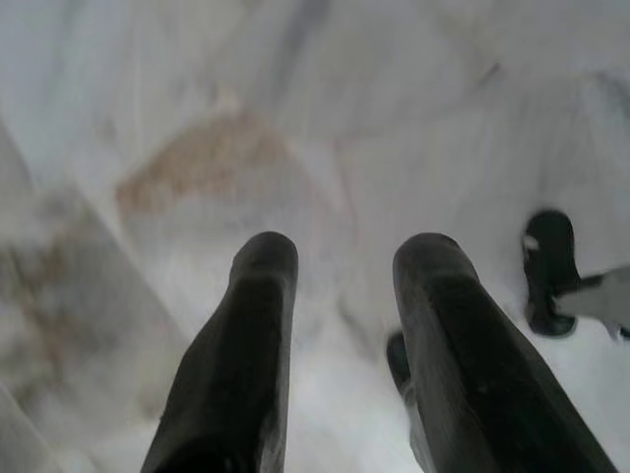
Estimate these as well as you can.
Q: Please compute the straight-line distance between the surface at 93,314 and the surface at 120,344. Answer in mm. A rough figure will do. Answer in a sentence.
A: The distance from the surface at 93,314 to the surface at 120,344 is 64 mm.
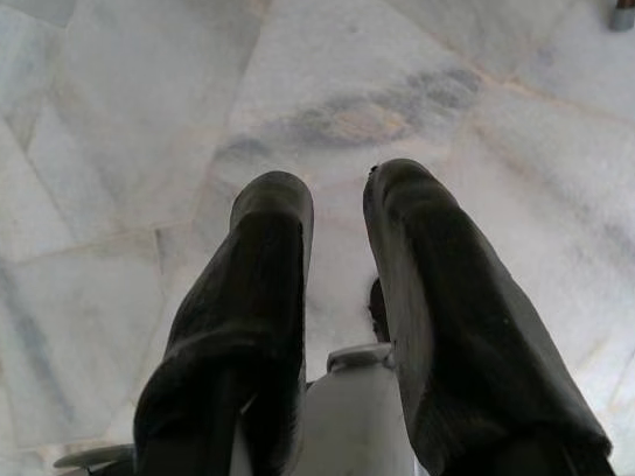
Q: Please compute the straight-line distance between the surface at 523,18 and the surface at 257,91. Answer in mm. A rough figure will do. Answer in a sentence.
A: The distance from the surface at 523,18 to the surface at 257,91 is 359 mm.
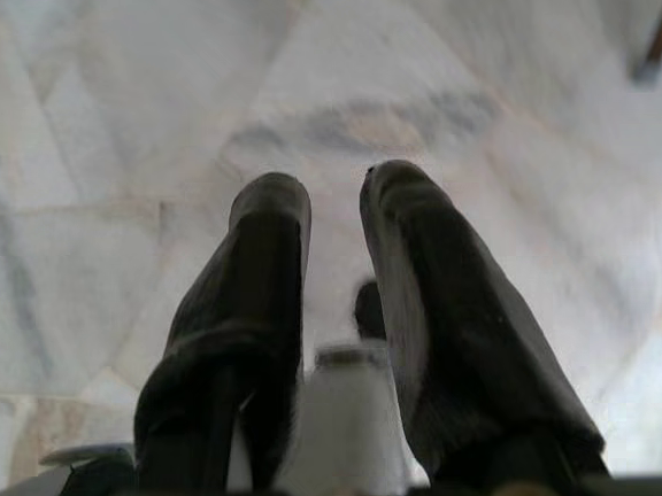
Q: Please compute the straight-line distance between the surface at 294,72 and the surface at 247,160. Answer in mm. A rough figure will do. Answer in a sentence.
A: The distance from the surface at 294,72 to the surface at 247,160 is 140 mm.
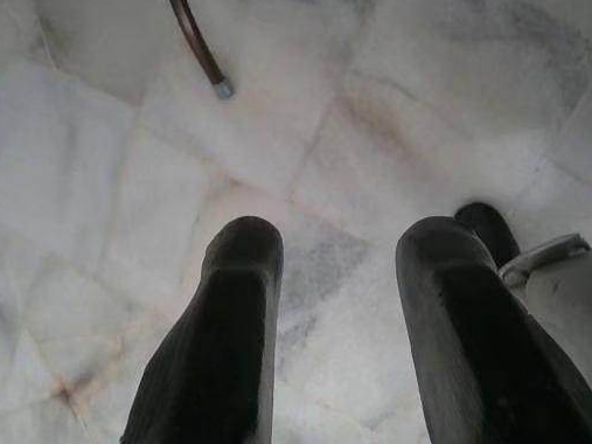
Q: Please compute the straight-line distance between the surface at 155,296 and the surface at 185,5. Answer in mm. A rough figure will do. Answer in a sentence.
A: The distance from the surface at 155,296 to the surface at 185,5 is 399 mm.
